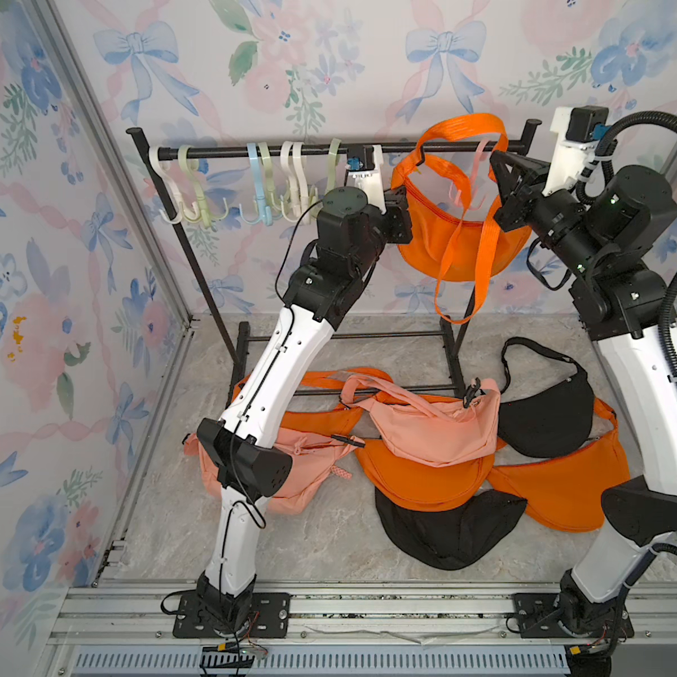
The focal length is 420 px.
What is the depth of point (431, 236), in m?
0.726
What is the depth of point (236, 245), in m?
1.091
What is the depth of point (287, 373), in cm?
52.2
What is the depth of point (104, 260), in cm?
90.2
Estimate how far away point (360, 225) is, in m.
0.526
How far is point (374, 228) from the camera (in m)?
0.607
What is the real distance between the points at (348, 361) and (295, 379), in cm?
59.6
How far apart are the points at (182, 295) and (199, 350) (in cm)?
17.9
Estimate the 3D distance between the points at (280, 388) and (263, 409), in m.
0.032
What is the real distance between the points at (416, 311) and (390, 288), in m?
0.126
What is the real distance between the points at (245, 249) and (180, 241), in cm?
31.3
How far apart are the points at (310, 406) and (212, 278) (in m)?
0.465
